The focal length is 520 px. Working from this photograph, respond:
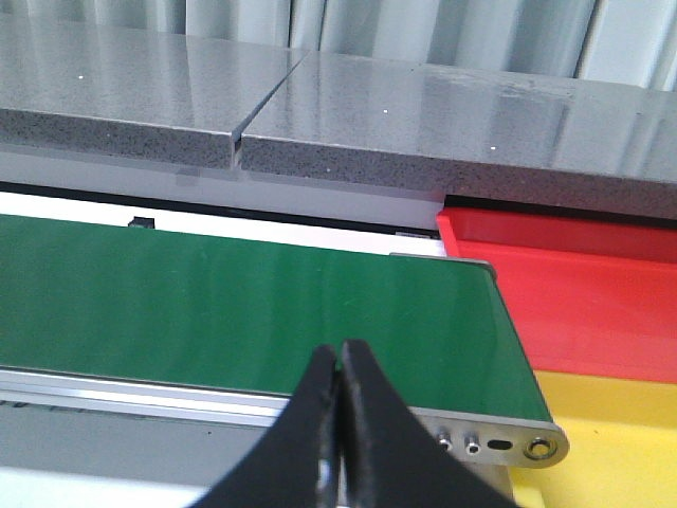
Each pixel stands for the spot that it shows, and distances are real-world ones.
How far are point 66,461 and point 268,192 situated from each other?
0.33m

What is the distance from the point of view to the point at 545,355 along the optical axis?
0.40 meters

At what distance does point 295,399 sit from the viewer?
89 millimetres

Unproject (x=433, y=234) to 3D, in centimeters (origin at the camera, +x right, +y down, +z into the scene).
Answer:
(9.9, -0.9, 56.0)

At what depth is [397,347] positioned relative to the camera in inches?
11.06

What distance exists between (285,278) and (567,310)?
0.27 m

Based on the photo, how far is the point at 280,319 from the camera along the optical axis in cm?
29.5

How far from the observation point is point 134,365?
9.93 inches

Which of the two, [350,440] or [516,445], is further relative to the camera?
[516,445]

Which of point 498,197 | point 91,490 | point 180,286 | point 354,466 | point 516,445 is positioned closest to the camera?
point 354,466

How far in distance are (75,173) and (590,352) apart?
52.4cm

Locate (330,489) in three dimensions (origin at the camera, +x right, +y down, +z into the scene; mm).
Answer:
(-1, 31, 66)

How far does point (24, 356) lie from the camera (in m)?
0.25

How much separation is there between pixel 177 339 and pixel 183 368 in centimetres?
2.3

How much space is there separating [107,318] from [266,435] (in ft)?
0.77

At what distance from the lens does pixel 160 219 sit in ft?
1.75

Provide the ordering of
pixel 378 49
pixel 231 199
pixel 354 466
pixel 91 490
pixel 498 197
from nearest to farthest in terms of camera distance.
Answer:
1. pixel 354 466
2. pixel 91 490
3. pixel 498 197
4. pixel 231 199
5. pixel 378 49

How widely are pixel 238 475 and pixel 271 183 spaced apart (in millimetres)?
486

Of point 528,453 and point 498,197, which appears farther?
point 498,197

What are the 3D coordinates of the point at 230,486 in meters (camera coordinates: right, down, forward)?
(-0.014, 0.031, 0.066)

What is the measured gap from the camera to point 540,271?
509 millimetres

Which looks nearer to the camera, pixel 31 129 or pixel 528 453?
pixel 528 453

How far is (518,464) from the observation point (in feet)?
0.80
